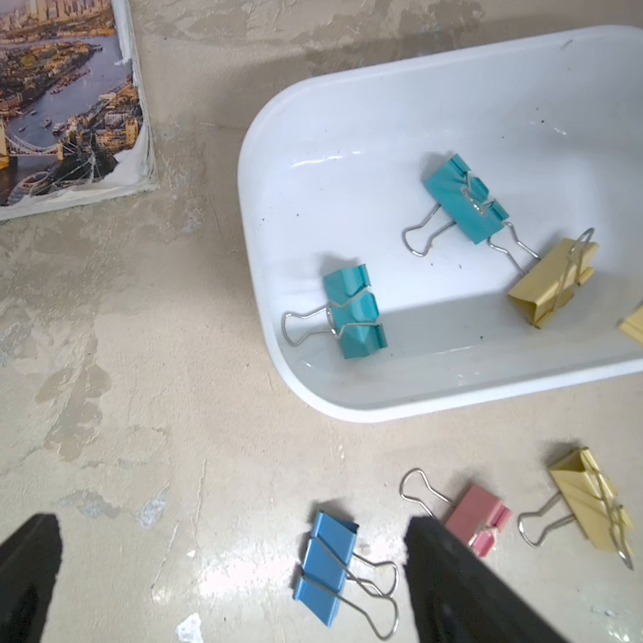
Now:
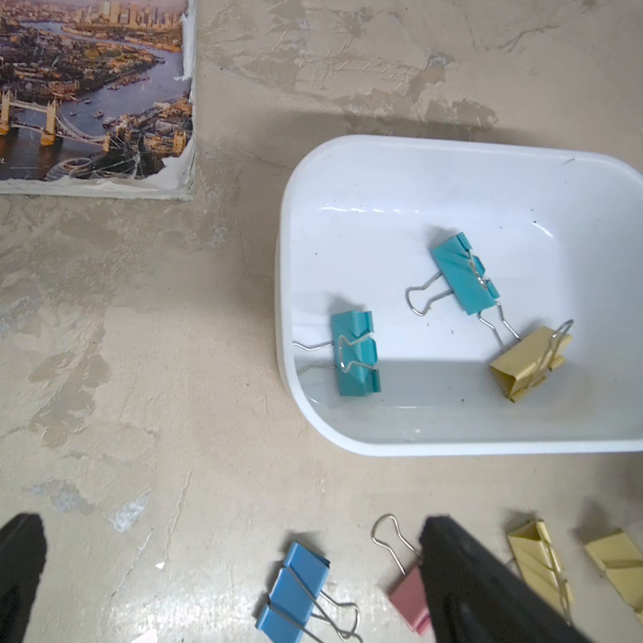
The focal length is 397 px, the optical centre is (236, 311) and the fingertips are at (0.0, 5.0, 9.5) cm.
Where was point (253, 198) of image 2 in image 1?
[221, 170]
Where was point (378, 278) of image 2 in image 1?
[369, 226]
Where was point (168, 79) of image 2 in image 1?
[109, 66]
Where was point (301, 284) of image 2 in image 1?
[283, 252]
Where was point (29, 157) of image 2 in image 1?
out of view
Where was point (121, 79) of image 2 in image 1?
[61, 80]
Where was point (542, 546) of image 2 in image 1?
[587, 477]
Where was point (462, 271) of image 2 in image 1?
[460, 199]
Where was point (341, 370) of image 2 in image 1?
[335, 335]
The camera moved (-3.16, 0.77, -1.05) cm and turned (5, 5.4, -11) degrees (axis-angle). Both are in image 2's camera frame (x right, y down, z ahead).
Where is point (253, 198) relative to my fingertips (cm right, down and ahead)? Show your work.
Match in image 1: (221, 170)
Lens distortion: small
With the camera's turn undone = (221, 170) rotated by (-5, -5.4, 11) degrees = (208, 203)
Parallax in x = 208 - 253 = -45 px
Pixels from centre = 208 - 236 = -28 px
Depth = (focal length * move right - pixels from centre * move ahead) / parallax = (397 * (-3.16) - (-28) * (-1.05)) / (-45) = (-1254.52 - 29.4) / (-45) = -1283.92 / (-45) = 28.5 cm
Right of the camera ~ 1.2 cm
Down from the camera ~ -7.6 cm
From the fingertips = (right, down, depth) - fingertips = (1.2, -7.6, 28.5) - (0.0, 5.0, 9.5) = (1.2, -12.6, 19.0) cm
Is that point where the fingertips would close? no
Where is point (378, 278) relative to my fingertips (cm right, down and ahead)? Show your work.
Match in image 1: (369, 226)
Lens distortion: small
With the camera's turn undone = (369, 226) rotated by (-5, -5.4, 11) degrees = (337, 286)
Parallax in x = 337 - 378 = -41 px
Pixels from centre = 337 - 236 = 101 px
Depth = (focal length * move right - pixels from centre * move ahead) / parallax = (397 * (-3.16) - 101 * (-1.05)) / (-41) = (-1254.52 - (-106.05)) / (-41) = -1148.47 / (-41) = 28.0 cm
Right of the camera ~ 10.1 cm
Down from the camera ~ -2.1 cm
From the fingertips = (right, down, depth) - fingertips = (10.1, -2.1, 28.0) - (0.0, 5.0, 9.5) = (10.1, -7.1, 18.5) cm
Is that point where the fingertips would close? no
